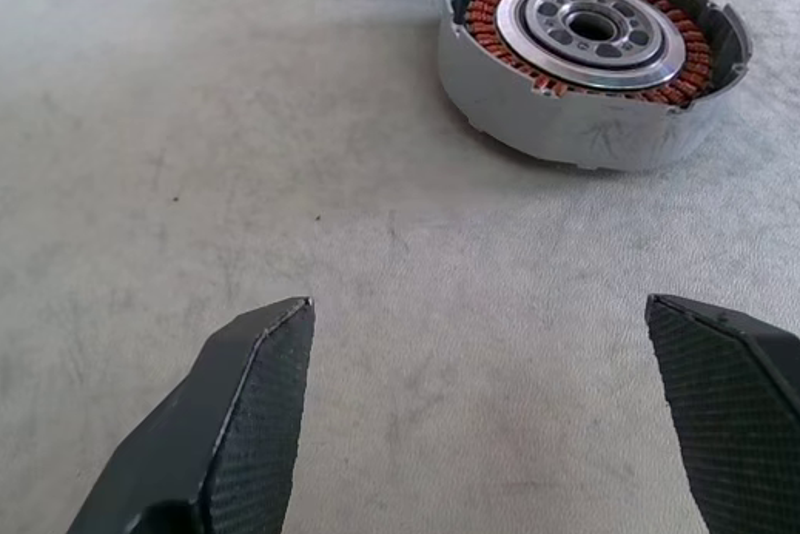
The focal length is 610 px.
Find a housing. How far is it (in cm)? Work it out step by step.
Location: (583, 128)
Opposite edges: (439, 33), (741, 76)
Size in pixels = sqrt((741 - 439)^2 + (76 - 33)^2) = 305 px
Real size: about 8.3 cm
Depth = focal length * real size / size in pixels = 610 * 8.3 / 305 = 16.6 cm
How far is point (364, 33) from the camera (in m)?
0.199
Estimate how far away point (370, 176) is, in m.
0.159
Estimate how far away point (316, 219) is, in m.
0.148
